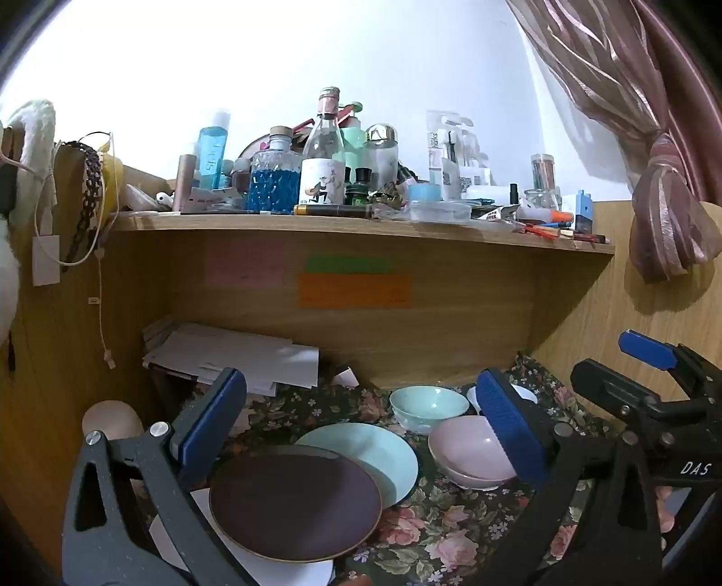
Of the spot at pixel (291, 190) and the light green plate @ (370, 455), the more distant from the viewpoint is the light green plate @ (370, 455).
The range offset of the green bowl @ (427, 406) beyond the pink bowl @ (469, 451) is 14.7cm.
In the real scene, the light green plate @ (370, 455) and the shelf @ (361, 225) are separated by 33.3cm, point to point.
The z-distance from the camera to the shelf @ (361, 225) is 26.2cm.
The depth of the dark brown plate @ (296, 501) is 26.4cm.
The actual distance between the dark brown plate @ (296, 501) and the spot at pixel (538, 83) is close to 101.4cm.
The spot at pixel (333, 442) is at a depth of 39.4cm.
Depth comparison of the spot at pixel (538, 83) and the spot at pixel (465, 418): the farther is the spot at pixel (538, 83).
